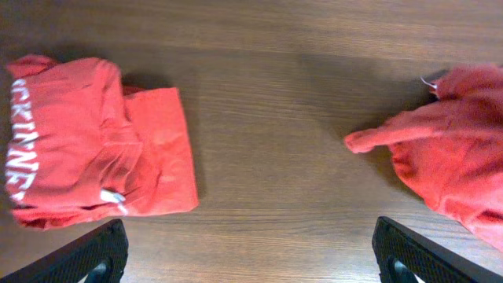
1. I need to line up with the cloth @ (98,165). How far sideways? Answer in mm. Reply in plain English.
My estimate is 197 millimetres to the left.
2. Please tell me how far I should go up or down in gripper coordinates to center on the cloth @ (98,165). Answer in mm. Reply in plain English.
It's 98 millimetres down in the gripper's frame.
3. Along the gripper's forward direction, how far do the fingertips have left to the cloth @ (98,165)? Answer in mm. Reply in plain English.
Around 207 millimetres forward.
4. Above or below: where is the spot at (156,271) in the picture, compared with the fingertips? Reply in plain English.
The spot at (156,271) appears below the fingertips in the picture.
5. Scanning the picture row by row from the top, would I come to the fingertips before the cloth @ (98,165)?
No.
